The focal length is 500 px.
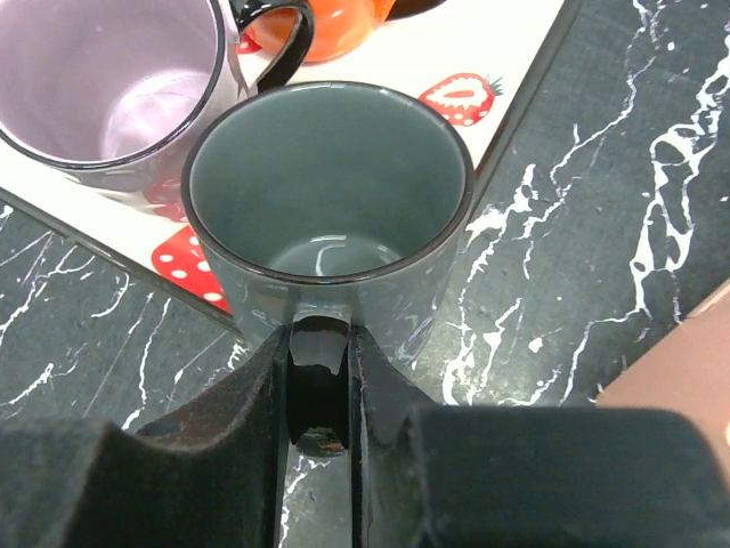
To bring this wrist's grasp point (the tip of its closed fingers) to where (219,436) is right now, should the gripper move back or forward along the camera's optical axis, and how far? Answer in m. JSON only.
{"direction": "back", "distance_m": 0.082}

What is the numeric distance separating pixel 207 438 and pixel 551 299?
214mm

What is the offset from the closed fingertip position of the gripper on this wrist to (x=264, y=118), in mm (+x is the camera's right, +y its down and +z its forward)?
(-19, -70, 13)

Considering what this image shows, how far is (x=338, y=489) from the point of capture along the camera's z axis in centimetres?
23.2

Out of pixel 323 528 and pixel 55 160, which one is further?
pixel 323 528

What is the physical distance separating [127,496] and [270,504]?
77 mm

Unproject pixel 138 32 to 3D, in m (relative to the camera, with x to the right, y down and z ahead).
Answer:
(-0.099, -0.106, 0.212)

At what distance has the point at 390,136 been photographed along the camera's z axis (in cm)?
16.9

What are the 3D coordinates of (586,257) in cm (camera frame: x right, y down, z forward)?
(11.0, -0.8, 25.0)

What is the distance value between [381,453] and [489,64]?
0.242 meters

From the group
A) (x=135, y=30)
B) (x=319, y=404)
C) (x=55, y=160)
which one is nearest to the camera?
(x=319, y=404)

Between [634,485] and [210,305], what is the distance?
21.7 centimetres

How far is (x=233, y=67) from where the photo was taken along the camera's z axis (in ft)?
0.580

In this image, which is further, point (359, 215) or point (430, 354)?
point (430, 354)

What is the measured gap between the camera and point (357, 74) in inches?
10.15

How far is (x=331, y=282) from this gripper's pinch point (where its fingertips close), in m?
0.027

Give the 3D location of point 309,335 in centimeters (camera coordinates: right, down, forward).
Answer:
(-1.5, 1.6, 13.1)

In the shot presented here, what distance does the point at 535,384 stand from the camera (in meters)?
0.241

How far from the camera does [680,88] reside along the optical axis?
0.264 m

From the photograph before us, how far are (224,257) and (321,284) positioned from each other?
0.092ft

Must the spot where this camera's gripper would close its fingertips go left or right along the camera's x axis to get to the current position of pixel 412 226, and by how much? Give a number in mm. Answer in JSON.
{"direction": "right", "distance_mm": 31}

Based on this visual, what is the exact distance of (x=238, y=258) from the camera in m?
0.132

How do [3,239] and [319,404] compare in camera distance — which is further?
[3,239]

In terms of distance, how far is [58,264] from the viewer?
245 mm

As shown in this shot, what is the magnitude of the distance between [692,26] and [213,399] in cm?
31.3

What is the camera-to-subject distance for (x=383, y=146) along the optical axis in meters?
0.173

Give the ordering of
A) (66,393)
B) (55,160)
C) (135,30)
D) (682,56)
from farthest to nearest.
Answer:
1. (682,56)
2. (66,393)
3. (135,30)
4. (55,160)
